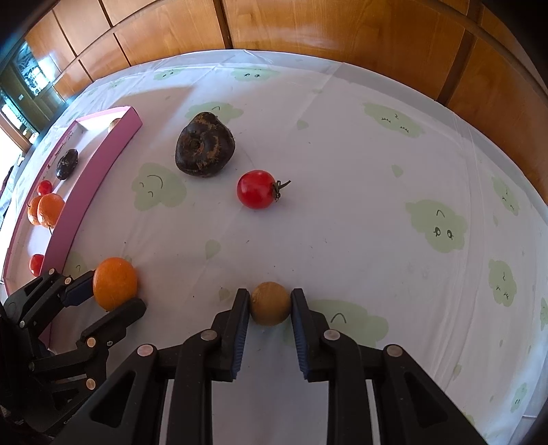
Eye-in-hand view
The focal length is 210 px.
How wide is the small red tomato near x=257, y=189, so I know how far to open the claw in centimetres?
I'd estimate 2.8 centimetres.

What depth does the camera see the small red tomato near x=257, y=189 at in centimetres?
Maybe 12.6 centimetres.

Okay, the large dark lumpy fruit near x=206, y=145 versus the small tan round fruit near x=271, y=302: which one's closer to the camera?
The small tan round fruit is closer.

